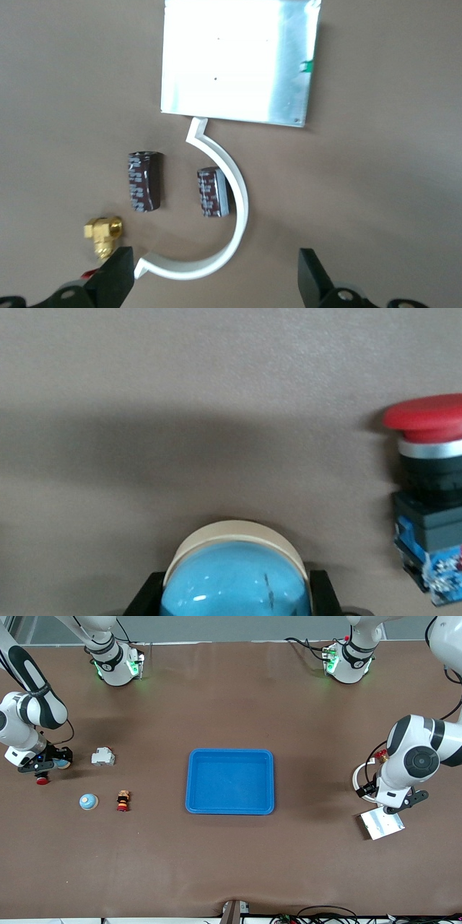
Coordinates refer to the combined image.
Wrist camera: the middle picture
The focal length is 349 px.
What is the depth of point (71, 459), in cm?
14.5
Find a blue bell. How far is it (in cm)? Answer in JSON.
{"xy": [237, 592], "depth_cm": 11.8}
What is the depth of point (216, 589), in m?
0.119
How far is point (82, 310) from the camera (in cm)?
13.4
